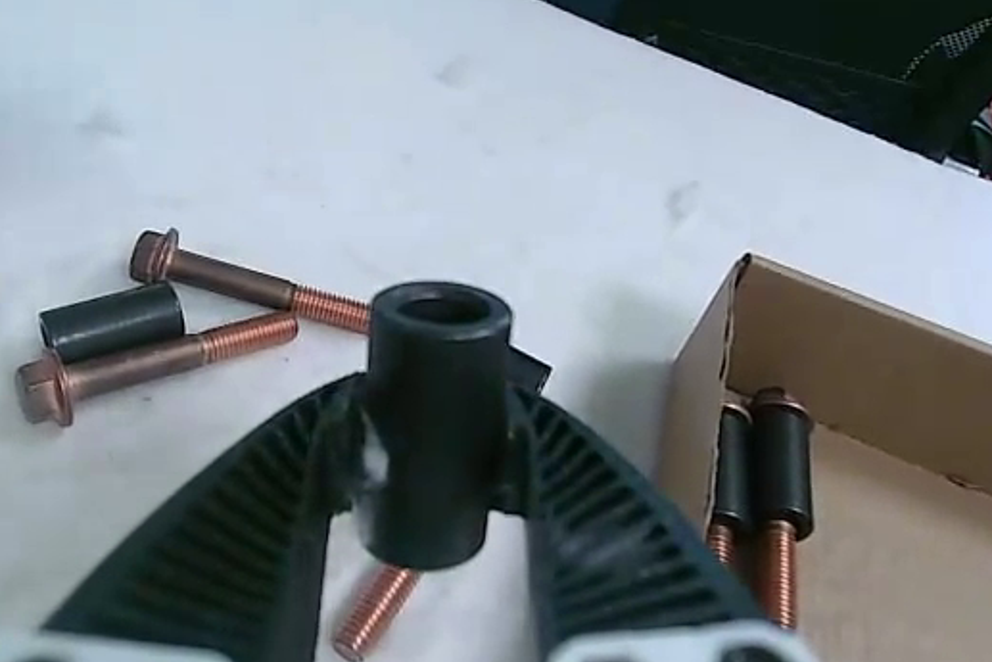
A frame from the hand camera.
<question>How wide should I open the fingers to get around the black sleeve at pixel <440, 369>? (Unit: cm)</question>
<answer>2.0</answer>
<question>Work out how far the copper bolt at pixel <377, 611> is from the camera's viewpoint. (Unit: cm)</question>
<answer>20.1</answer>
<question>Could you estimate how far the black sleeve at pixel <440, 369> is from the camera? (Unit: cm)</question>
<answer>11.6</answer>
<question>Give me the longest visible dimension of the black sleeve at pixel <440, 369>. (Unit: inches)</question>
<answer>1.7</answer>
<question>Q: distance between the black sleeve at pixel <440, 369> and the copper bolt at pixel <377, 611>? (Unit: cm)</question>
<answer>10.8</answer>
